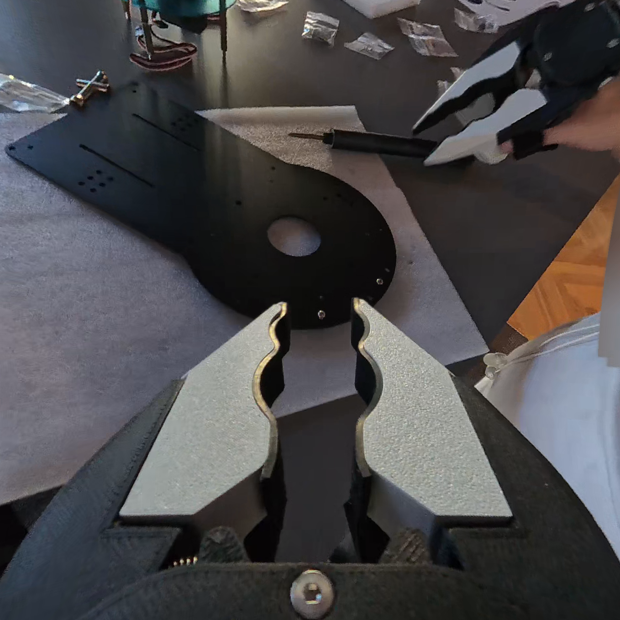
The point at (224, 393) is how far from the camera? Answer in metres.
Answer:
0.089 m
Estimate the distance from the camera to the point at (100, 223). Answer in metres.
Answer:
0.264 m
How far does the point at (239, 406) lie from the point of view of this shot? Answer in metres.
Answer:
0.085 m
Is it the case that the point at (363, 53) is closer to the camera than the point at (317, 535)?
Answer:
no
From where this photo was taken, how far away is the point at (449, 466)? Answer in metres.
Answer:
0.068 m
From the point at (239, 406), how far is the point at (89, 163)? Answer in metres.
Answer:
0.277 m
what depth is the point at (89, 163) at
Answer in metres.
Answer:
0.285 m
